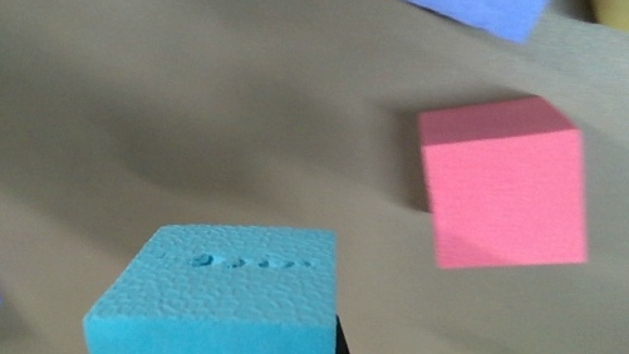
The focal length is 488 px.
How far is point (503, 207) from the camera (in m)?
0.209
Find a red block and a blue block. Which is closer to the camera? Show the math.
Red block: at (502, 182), depth ≈ 20.6 cm
Blue block: at (215, 326), depth ≈ 10.9 cm
Compare the depths: 10.9 < 20.6
Closer to the camera: blue block
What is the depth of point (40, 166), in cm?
34.6
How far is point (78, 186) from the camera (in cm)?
34.2
